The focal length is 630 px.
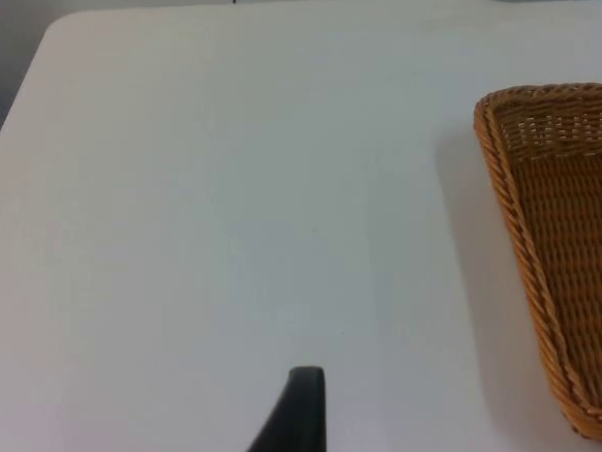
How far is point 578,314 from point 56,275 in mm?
397

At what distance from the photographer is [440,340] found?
1.482ft

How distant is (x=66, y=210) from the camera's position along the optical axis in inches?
22.13

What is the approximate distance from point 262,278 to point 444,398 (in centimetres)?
16.5

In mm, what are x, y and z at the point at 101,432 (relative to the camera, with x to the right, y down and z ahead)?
(-131, 136, 422)

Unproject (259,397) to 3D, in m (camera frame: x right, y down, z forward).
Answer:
(-0.028, 0.117, 0.431)

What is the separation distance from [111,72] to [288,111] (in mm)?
209

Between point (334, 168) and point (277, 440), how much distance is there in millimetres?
466

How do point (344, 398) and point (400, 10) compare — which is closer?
point (344, 398)

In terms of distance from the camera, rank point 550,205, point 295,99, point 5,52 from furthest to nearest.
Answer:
point 5,52 → point 295,99 → point 550,205

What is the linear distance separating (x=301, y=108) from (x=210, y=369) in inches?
11.82

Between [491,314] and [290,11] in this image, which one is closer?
[491,314]

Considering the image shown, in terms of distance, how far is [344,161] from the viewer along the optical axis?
1.918ft

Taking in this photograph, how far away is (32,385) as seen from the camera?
0.449 metres

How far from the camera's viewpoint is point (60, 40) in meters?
0.750

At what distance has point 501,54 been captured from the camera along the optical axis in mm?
682

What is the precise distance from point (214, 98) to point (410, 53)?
21.9 centimetres

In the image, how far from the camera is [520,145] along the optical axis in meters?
0.550

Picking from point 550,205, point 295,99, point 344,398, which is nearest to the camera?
point 344,398

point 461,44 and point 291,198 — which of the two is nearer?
point 291,198

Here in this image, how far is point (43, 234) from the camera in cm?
54.4

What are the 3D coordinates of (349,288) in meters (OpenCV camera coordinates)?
(0.037, 0.048, 0.488)

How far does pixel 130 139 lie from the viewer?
62.3 centimetres
